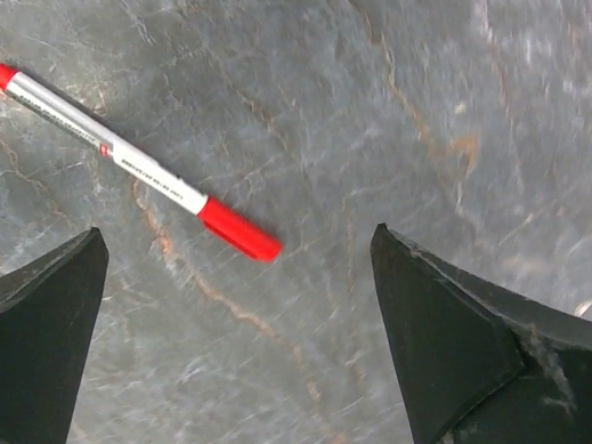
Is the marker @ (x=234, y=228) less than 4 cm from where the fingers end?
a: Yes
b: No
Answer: b: No
